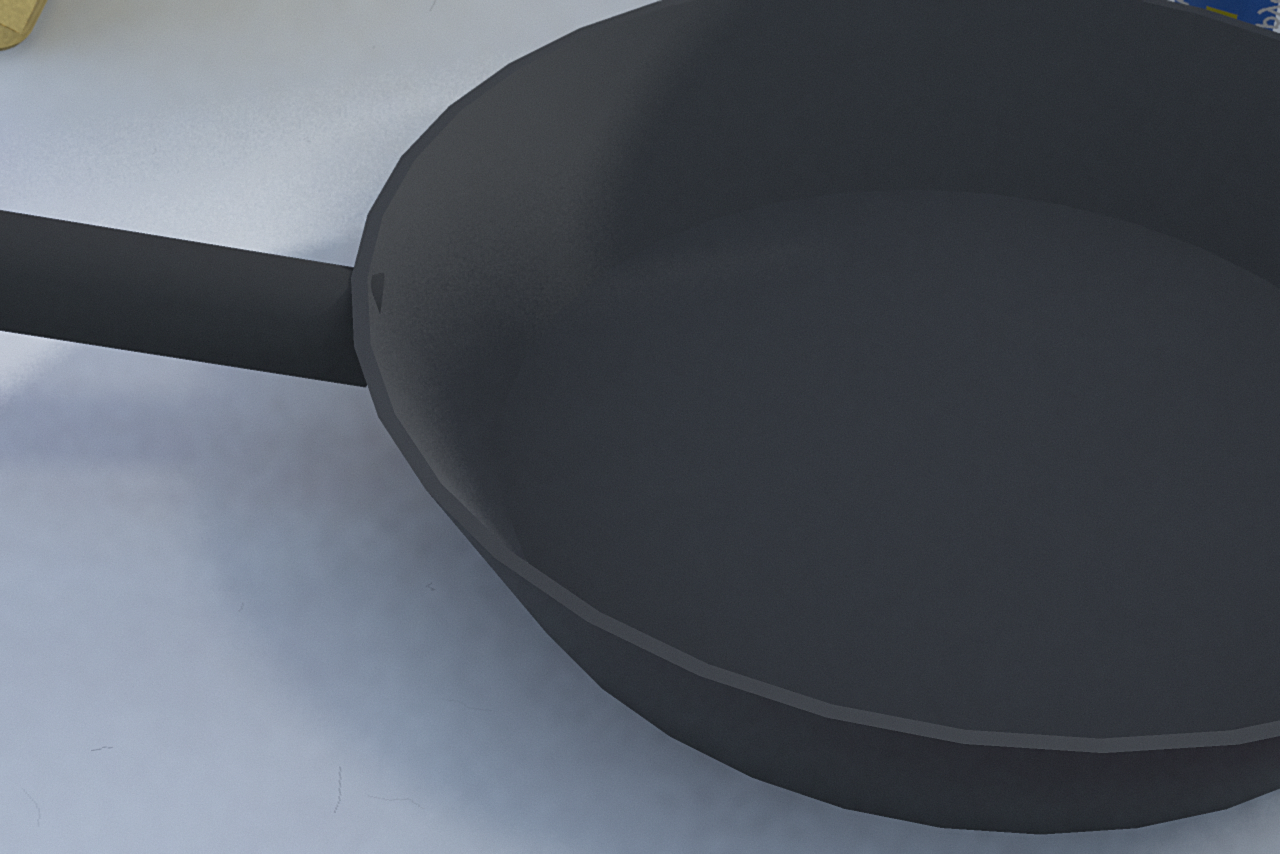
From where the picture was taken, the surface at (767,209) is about 0.56 m away.
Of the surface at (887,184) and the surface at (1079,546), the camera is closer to the surface at (1079,546).
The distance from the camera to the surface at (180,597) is 0.47 m.
